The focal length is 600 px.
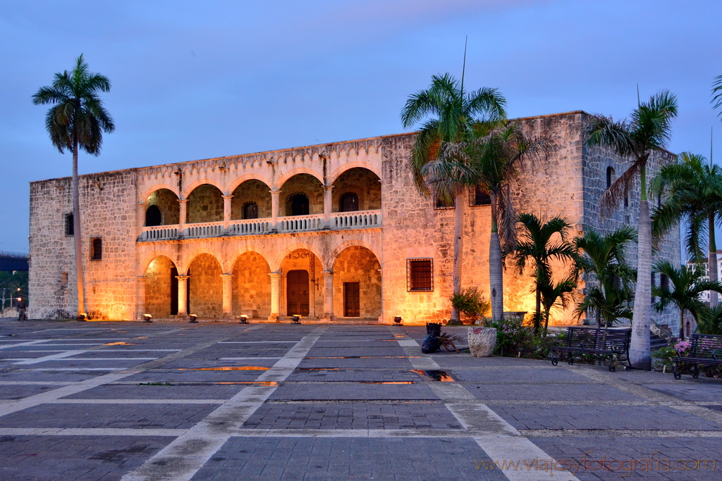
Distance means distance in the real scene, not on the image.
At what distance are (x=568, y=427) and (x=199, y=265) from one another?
2568cm

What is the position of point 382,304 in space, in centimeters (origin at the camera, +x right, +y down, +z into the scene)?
(85, 253, 2348)

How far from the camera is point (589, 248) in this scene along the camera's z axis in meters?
13.5

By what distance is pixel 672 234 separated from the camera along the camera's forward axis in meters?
26.0

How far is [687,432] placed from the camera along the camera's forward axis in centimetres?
664

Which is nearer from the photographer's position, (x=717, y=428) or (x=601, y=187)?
(x=717, y=428)

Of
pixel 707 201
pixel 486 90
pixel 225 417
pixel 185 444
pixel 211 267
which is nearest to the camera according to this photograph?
pixel 185 444

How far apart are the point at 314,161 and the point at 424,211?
214 inches

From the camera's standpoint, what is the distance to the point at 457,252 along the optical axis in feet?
70.4

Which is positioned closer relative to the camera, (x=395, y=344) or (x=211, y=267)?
(x=395, y=344)

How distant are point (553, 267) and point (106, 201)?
21828 mm

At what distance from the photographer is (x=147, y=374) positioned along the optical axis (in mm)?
11383

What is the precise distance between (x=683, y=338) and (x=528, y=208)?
9228 millimetres

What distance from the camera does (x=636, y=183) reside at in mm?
23531

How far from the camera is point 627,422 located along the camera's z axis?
23.3 feet

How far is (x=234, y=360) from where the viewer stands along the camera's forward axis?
13.1 meters

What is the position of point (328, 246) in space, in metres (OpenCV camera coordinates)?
(-1.33, 0.26, 24.69)

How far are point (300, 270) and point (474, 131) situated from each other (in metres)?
13.7

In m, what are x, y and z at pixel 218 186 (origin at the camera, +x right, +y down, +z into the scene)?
(-6.56, -2.46, 27.34)

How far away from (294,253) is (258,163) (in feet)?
15.1

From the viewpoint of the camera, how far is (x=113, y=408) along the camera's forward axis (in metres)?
8.21

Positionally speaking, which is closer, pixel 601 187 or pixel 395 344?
pixel 395 344

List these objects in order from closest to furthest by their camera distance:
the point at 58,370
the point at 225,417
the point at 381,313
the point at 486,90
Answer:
the point at 225,417
the point at 58,370
the point at 486,90
the point at 381,313
